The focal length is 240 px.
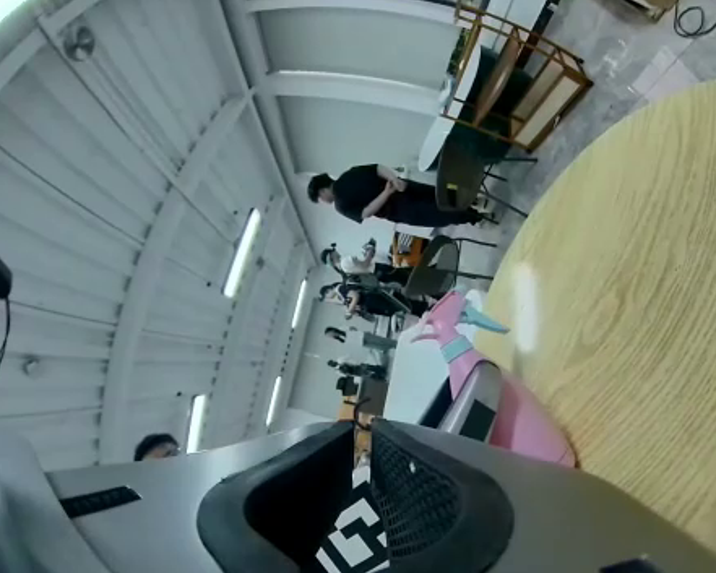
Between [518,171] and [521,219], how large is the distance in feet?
1.329

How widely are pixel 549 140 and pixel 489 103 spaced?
42.6 cm

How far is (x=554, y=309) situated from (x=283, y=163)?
3839 millimetres

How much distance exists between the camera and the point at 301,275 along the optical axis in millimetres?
3967

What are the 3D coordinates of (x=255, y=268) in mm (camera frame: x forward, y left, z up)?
(3164, 1381, 251)

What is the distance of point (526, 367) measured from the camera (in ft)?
0.823

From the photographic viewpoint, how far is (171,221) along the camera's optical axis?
5.423 ft

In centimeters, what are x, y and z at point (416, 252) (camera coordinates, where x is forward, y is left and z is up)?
(368.8, -89.3, 52.5)

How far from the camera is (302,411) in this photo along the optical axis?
3562mm

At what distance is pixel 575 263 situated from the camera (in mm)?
207

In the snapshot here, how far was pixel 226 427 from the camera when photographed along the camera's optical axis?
309.1 centimetres

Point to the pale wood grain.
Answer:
[703,296]

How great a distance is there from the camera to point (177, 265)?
6.615ft

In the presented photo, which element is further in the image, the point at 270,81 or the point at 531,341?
the point at 270,81

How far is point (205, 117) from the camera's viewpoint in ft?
6.153

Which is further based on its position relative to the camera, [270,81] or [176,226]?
[270,81]

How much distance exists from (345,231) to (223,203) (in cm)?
208.7

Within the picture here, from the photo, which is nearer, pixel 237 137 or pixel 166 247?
pixel 166 247
